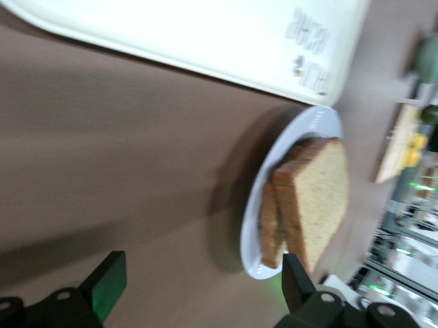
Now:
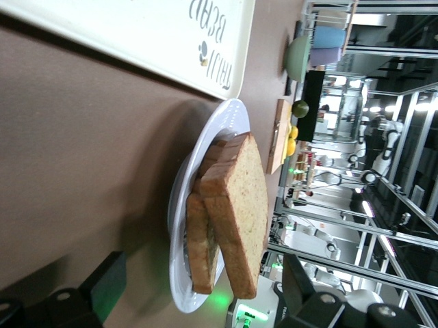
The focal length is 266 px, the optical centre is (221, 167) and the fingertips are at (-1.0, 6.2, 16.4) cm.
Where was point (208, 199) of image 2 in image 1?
[278, 187]
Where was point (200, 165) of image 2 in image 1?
[281, 160]
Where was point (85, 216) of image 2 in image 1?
[190, 181]
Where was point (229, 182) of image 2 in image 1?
[297, 177]
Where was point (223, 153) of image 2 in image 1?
[302, 152]
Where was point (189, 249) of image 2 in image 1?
[262, 226]
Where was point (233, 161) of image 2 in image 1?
[306, 160]
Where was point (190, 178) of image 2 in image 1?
[269, 168]
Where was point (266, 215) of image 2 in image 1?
[341, 217]
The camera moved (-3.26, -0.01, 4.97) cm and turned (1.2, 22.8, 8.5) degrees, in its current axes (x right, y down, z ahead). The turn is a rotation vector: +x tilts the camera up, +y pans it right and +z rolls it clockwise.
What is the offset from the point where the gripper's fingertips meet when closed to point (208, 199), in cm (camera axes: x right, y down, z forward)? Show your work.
Match in image 1: (278, 187)
Lens distortion: small
Without the rotation = (278, 187) rotated by (-1.2, -22.8, -8.5) degrees = (174, 192)
Disparity in x = 174 - 208 = -34 px
Pixels from centre = 174 - 221 = -47 px
Depth = (focal length * move right - pixels from centre * move ahead) / disparity = (266 * (-3.26) - (-47) * 4.97) / (-34) = (-867.16 - (-233.59)) / (-34) = -633.57 / (-34) = 18.6 cm
Right of the camera = (x - centre x) * depth / focal length = (208 - 221) * 18.6 / 266 = -0.9 cm
Down from the camera = (y - centre y) * depth / focal length = (199 - 167) * 18.6 / 266 = 2.2 cm
Offset = (right, down, depth) - fingertips = (-0.9, 2.2, 18.6) - (-1.0, 6.2, 16.4) = (0.1, -4.0, 2.2) cm
Would closing now pinch that exact spot? no
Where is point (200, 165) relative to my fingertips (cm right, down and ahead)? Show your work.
Match in image 1: (281, 160)
Lens distortion: small
Without the rotation = (281, 160) rotated by (-1.2, -22.8, -8.5) degrees = (173, 165)
Disparity in x = 173 - 200 = -27 px
Pixels from centre = 173 - 221 = -48 px
Depth = (focal length * move right - pixels from centre * move ahead) / disparity = (266 * (-3.26) - (-48) * 4.97) / (-27) = (-867.16 - (-238.56)) / (-27) = -628.6 / (-27) = 23.3 cm
Right of the camera = (x - centre x) * depth / focal length = (200 - 221) * 23.3 / 266 = -1.8 cm
Down from the camera = (y - centre y) * depth / focal length = (165 - 167) * 23.3 / 266 = -0.2 cm
Offset = (right, down, depth) - fingertips = (-1.8, -0.2, 23.3) - (-1.0, 6.2, 16.4) = (-0.8, -6.4, 6.9) cm
Would closing now pinch that exact spot? no
